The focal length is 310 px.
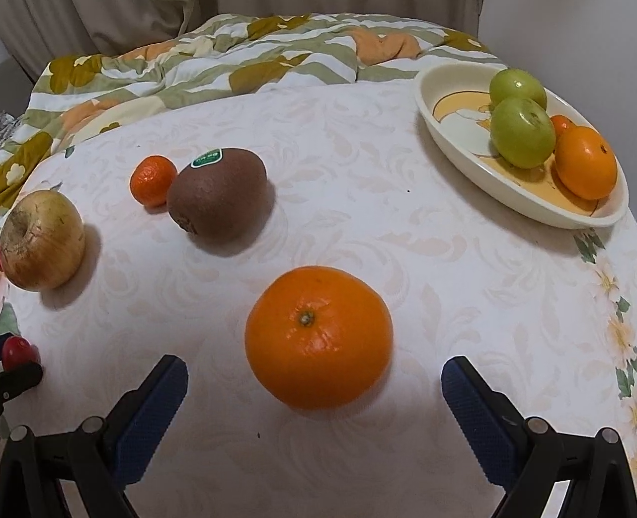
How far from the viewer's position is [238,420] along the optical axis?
0.124m

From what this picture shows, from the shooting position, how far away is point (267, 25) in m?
0.836

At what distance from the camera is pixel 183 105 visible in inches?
22.84

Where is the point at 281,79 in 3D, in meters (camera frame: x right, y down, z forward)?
(-0.066, -0.331, 0.489)

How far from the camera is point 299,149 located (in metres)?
0.211

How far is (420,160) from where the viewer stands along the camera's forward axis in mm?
200

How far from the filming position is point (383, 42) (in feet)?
2.182

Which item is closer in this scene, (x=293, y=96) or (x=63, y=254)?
(x=63, y=254)

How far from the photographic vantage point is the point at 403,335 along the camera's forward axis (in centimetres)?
14.0

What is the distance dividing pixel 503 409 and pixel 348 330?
0.057 m

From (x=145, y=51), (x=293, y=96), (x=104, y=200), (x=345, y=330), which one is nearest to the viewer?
(x=345, y=330)

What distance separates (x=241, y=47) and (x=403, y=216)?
0.929m

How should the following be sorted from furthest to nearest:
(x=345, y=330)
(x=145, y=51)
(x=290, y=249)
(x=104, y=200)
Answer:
(x=145, y=51) > (x=104, y=200) > (x=290, y=249) > (x=345, y=330)

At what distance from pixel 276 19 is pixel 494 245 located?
3.849ft

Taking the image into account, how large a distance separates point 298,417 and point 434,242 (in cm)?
11.8

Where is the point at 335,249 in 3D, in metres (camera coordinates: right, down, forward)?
(0.009, -0.005, 0.167)

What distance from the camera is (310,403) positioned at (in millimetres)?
102

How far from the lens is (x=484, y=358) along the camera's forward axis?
13.1 cm

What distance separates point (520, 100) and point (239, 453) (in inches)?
10.76

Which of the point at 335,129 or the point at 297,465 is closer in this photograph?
the point at 297,465

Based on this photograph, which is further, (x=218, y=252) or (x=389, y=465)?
(x=218, y=252)

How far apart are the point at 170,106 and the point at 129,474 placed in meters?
0.722

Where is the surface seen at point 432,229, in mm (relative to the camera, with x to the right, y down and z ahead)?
(67, -18, 170)
